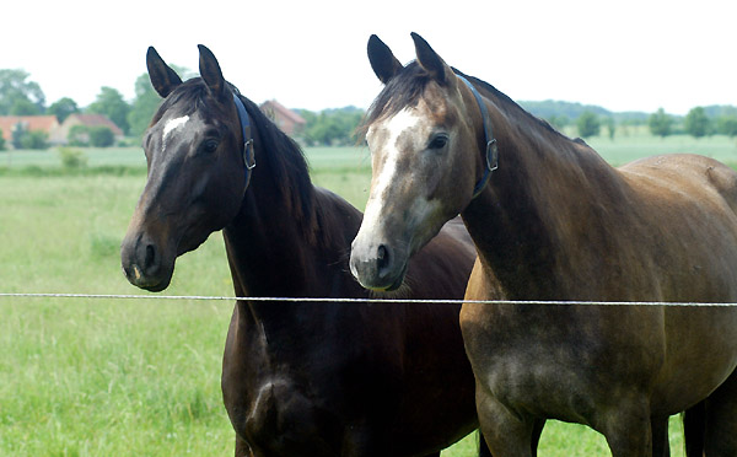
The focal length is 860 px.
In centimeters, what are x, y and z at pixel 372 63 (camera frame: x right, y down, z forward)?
(2, -61, 317)

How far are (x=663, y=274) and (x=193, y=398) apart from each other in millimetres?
3616

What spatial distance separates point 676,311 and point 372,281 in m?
1.39

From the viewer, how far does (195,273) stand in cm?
1150

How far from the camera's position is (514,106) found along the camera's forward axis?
3416 millimetres

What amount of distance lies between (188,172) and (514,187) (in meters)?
1.25

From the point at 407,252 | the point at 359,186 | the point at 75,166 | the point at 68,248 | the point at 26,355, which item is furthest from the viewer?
the point at 75,166

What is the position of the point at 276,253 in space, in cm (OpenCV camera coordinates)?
(-39, 11, 371)

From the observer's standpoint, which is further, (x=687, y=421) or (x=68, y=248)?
(x=68, y=248)

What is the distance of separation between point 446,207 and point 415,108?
349 millimetres

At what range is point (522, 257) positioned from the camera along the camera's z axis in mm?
3238

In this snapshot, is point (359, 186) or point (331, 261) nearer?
point (331, 261)

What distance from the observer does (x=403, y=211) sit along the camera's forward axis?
2.83 metres

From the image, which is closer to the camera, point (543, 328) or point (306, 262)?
point (543, 328)

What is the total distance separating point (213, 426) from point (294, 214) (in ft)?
8.05

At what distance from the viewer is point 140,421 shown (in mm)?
5680

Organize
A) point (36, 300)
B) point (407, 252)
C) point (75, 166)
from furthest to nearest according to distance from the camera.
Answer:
point (75, 166) > point (36, 300) > point (407, 252)

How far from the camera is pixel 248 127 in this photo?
3615 mm

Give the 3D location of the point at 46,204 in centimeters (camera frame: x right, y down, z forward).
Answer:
(-846, -63, 2267)

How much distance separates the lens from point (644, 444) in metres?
3.20

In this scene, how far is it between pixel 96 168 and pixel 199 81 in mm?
38073

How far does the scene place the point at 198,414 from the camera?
5.89m

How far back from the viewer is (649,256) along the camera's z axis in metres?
3.40
